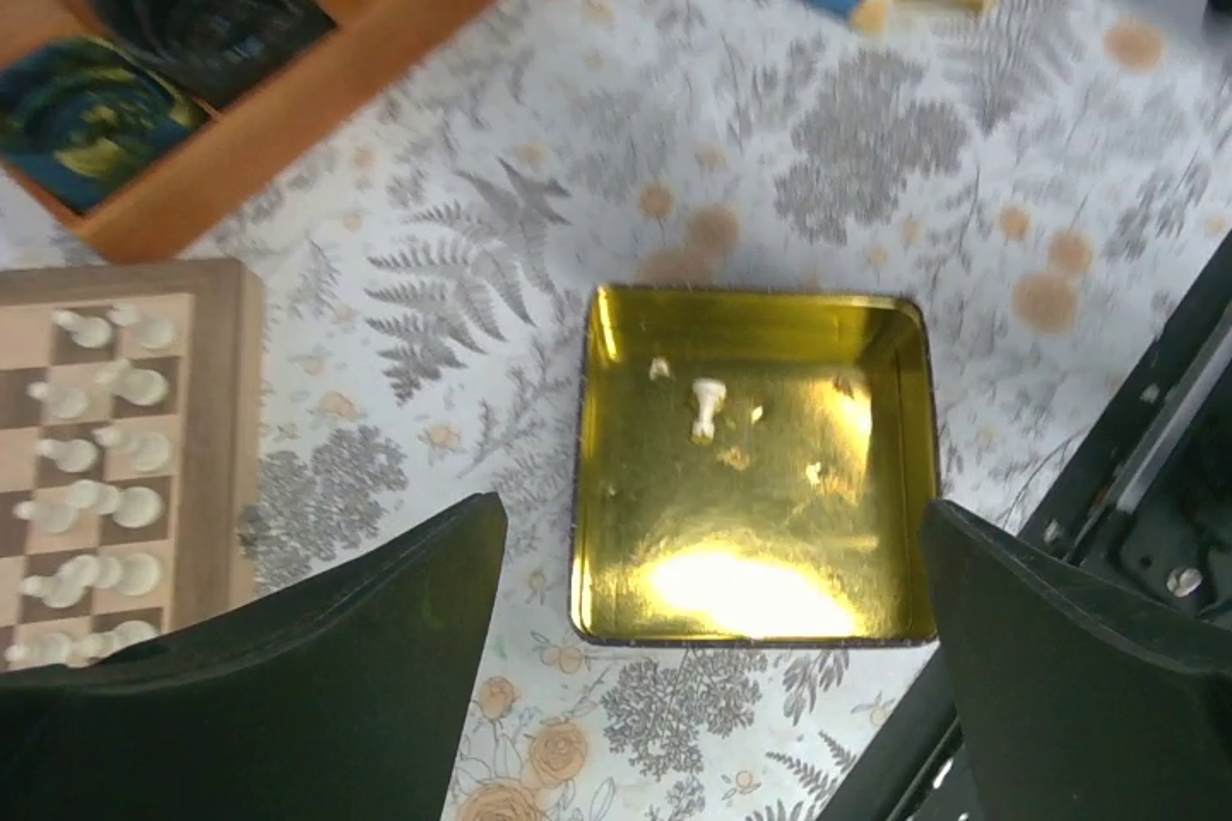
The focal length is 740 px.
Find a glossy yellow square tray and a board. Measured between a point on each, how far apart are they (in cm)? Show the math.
Glossy yellow square tray: pixel (745, 529), depth ≈ 38.4 cm
Board: pixel (201, 295), depth ≈ 37.2 cm
Difference in the image plane ≈ 30.3 cm
Depth difference = 38.4 - 37.2 = 1.2 cm
Distance = sqrt(difference in the image plane^2 + depth difference^2) = sqrt(30.3^2 + 1.2^2) = 30.3 cm
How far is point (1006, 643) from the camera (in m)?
0.104
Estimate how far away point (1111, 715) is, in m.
0.077
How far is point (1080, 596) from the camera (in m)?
0.092
